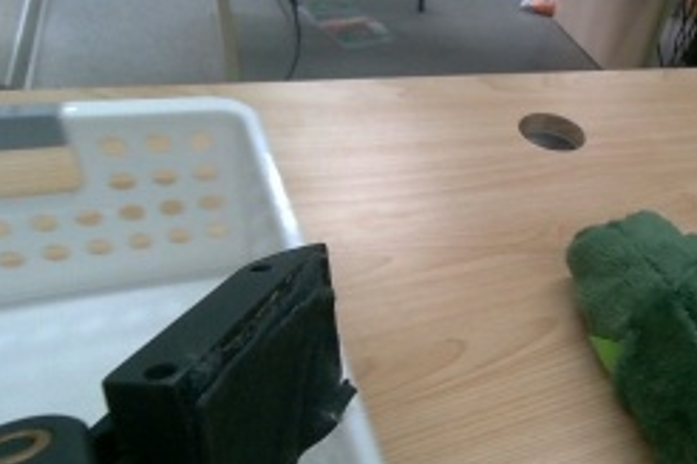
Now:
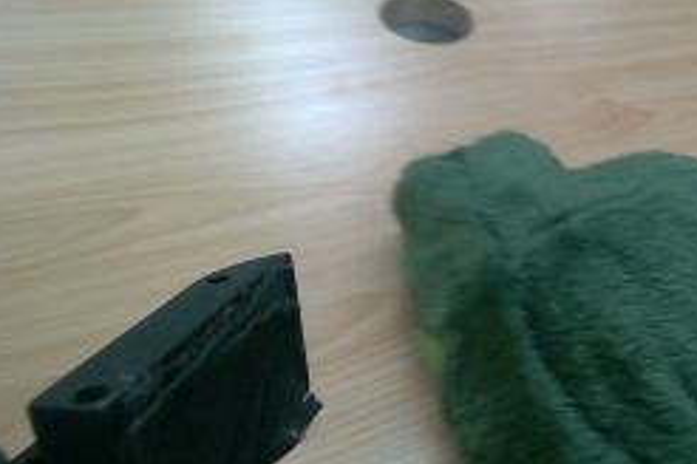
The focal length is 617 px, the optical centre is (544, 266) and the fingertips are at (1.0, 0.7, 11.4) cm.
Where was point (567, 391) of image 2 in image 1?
out of view
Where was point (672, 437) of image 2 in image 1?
out of view
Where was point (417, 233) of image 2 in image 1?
[593, 274]
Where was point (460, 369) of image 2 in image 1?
[639, 352]
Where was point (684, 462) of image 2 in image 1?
out of view
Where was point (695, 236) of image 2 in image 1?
out of view
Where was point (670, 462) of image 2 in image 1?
out of view
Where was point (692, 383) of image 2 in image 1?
out of view
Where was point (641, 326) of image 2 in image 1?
out of view
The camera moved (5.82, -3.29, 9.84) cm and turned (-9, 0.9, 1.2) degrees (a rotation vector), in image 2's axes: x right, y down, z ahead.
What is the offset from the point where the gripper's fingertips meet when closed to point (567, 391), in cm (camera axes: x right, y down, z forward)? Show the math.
Same point in image 1: out of view, so can't triangulate
Depth by eye ≈ 13.6 cm
Right of the camera = (x - centre x) * depth / focal length = (567 - 544) * 13.6 / 617 = 0.5 cm
Down from the camera = (y - centre y) * depth / focal length = (391 - 266) * 13.6 / 617 = 2.8 cm
Offset = (right, down, depth) - fingertips = (0.5, 2.8, 13.6) - (1.0, 0.7, 11.4) = (-0.5, 2.1, 2.2) cm
Between the fingers? no
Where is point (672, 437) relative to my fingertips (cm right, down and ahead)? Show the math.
Same point in image 1: out of view, so can't triangulate
Depth by eye ≈ 13.0 cm
Right of the camera = (x - centre x) * depth / focal length = (672 - 544) * 13.0 / 617 = 2.7 cm
Down from the camera = (y - centre y) * depth / focal length = (437 - 266) * 13.0 / 617 = 3.6 cm
Offset = (right, down, depth) - fingertips = (2.7, 3.6, 13.0) - (1.0, 0.7, 11.4) = (1.7, 2.9, 1.6) cm
Between the fingers? no
